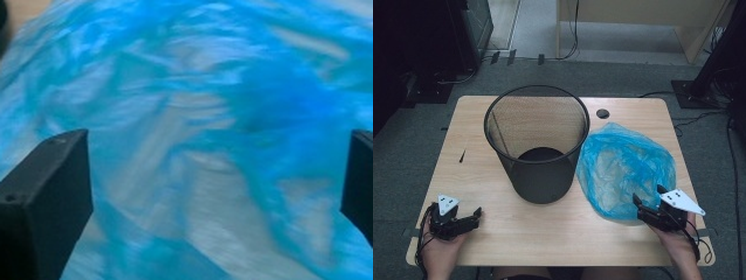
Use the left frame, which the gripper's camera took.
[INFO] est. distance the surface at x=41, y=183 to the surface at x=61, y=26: 26.5 cm
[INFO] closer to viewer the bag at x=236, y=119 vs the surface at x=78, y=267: the surface at x=78, y=267
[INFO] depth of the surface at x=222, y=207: 19.1 cm
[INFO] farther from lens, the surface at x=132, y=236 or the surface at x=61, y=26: the surface at x=61, y=26
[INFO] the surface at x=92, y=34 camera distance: 29.7 cm
